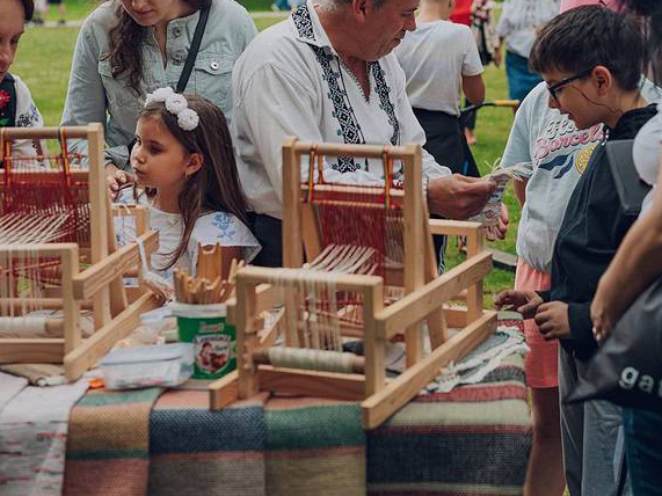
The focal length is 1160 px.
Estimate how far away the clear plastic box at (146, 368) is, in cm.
216.2
